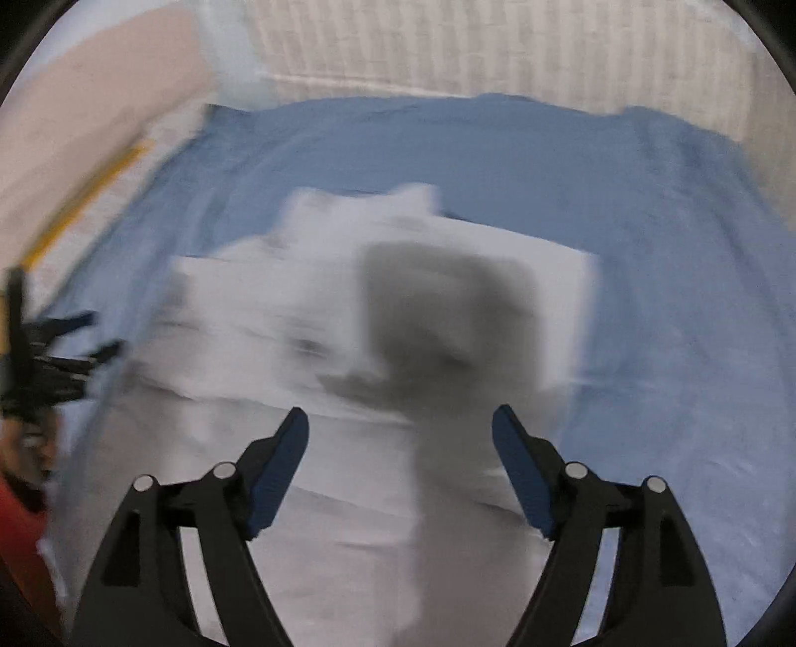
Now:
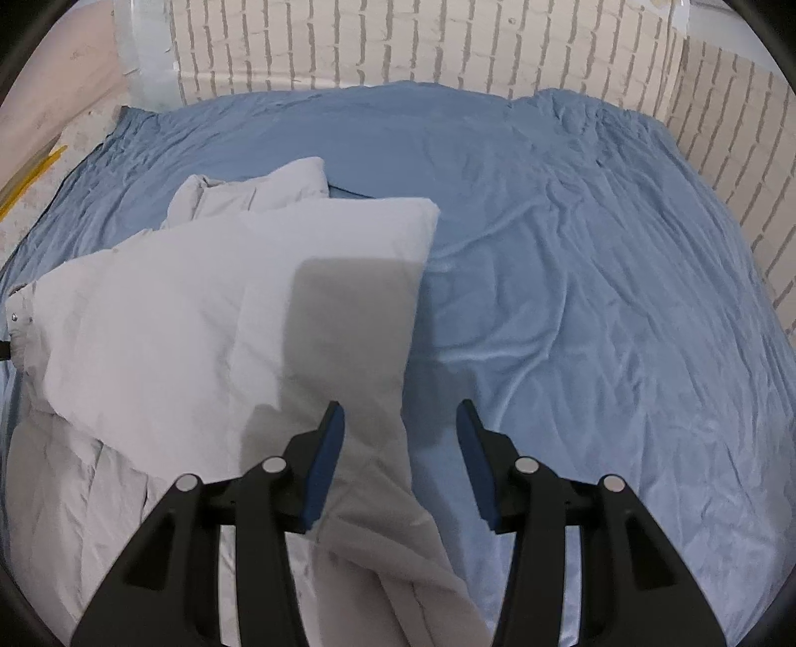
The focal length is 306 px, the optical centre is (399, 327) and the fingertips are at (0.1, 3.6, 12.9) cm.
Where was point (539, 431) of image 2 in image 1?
[608, 451]
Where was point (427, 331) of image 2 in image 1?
[519, 355]
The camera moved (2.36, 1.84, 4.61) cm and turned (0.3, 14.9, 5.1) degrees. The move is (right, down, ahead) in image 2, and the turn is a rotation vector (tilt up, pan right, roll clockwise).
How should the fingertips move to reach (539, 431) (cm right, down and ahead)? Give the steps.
Same point in image 1: (608, 451)
Lens distortion: too large to triangulate
Estimated depth ≈ 20.6 cm
Right of the camera ≈ 10.7 cm
Down from the camera ≈ 7.9 cm
From the fingertips = (right, down, depth) − fingertips = (10.7, 7.9, 20.6) − (0.1, 3.6, 12.9) = (10.6, 4.3, 7.7) cm
Between the fingers? no
